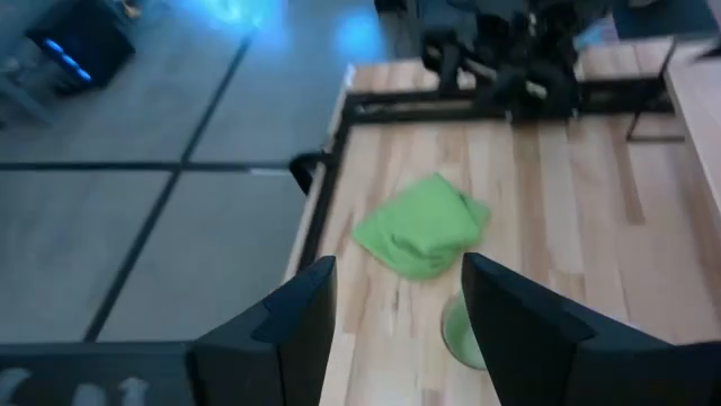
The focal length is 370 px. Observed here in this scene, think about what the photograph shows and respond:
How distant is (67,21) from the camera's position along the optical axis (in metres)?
2.53

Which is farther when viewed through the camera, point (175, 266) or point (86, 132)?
point (86, 132)

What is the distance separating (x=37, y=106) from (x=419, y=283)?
132.33 inches

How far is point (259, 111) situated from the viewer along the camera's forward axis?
2.23 m

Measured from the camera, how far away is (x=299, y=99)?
2202 millimetres

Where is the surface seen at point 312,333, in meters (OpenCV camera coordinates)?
(-0.011, 0.027, 0.077)

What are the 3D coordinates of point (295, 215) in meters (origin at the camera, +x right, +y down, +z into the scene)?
(-0.326, 0.045, 1.743)

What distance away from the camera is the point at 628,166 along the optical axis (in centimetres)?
57.1

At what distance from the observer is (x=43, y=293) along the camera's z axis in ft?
6.08

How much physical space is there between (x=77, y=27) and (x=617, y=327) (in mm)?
3541

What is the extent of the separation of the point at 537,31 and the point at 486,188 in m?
0.24

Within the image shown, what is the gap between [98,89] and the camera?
112.12 inches

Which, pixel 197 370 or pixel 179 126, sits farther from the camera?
pixel 179 126

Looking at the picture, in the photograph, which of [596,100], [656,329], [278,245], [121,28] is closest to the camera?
[656,329]

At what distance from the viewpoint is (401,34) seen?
7.599ft

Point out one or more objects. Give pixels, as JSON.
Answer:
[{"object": "green mug", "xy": [461, 336]}]

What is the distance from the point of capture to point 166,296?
167.4 centimetres

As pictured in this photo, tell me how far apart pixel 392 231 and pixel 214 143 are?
1.90 metres
